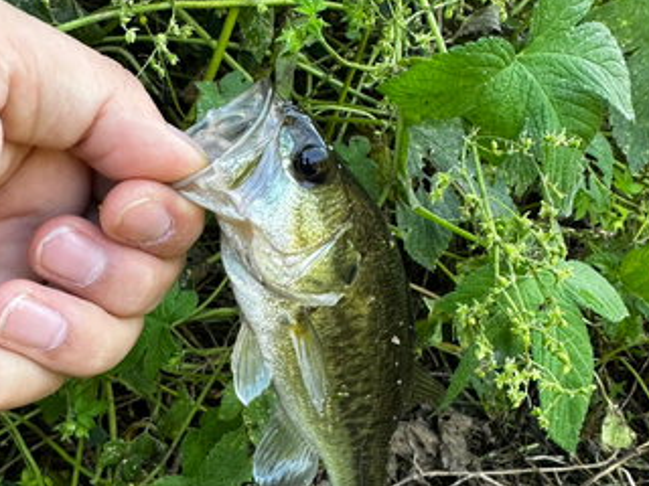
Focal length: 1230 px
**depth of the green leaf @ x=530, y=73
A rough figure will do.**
Its depth is about 32 centimetres.

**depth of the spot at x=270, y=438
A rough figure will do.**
Its depth is about 36 centimetres.

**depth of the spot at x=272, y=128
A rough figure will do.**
Its depth is about 31 centimetres.

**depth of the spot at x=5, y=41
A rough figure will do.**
Its depth is about 30 centimetres.

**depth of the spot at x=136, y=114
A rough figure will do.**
Its depth is about 32 centimetres.

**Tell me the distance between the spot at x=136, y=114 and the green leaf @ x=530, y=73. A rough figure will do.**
Close to 10 centimetres.

